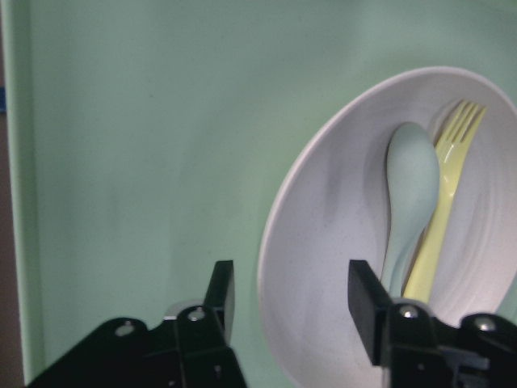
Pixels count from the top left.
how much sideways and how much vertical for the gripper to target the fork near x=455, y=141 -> 9.5cm right and 5.5cm up in the gripper frame.
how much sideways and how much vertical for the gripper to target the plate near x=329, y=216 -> 2.1cm right and 1.8cm up in the gripper frame.
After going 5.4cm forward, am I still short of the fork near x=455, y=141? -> Yes
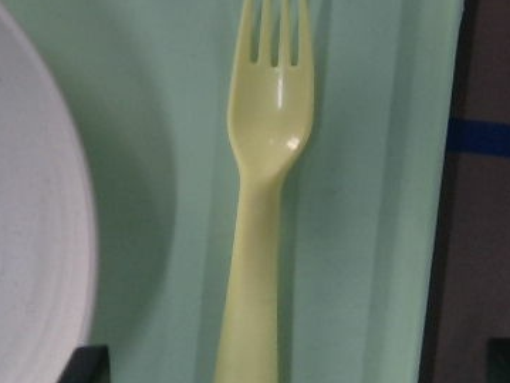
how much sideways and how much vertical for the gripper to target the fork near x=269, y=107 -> 0.5cm left and 5.9cm up in the gripper frame.
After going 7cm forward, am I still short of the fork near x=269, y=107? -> No
